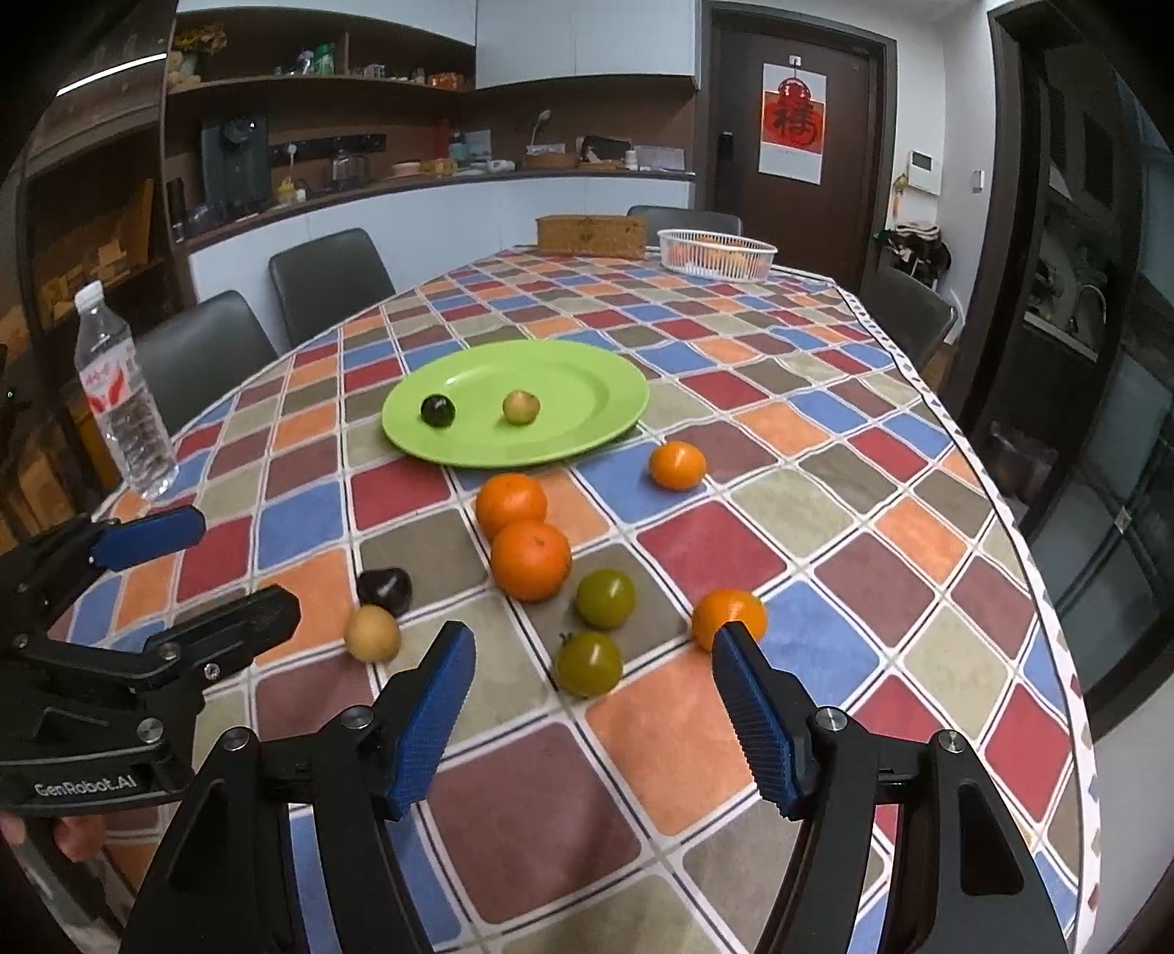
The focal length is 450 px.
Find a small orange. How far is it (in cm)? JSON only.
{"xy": [719, 607], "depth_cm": 19.1}
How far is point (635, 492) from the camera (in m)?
0.289
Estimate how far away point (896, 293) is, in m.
0.630
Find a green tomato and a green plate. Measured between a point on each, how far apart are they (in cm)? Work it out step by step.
Green tomato: at (605, 597), depth ~ 20.1 cm
Green plate: at (593, 395), depth ~ 37.6 cm
Gap in the image plane ~ 13.4 cm
Depth gap = 37.6 - 20.1 = 17.5 cm
Total distance = sqrt(gap in the image plane**2 + depth gap**2) = sqrt(13.4**2 + 17.5**2) = 22.0 cm
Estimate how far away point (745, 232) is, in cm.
198.2
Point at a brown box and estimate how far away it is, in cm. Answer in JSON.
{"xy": [617, 236], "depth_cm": 90.6}
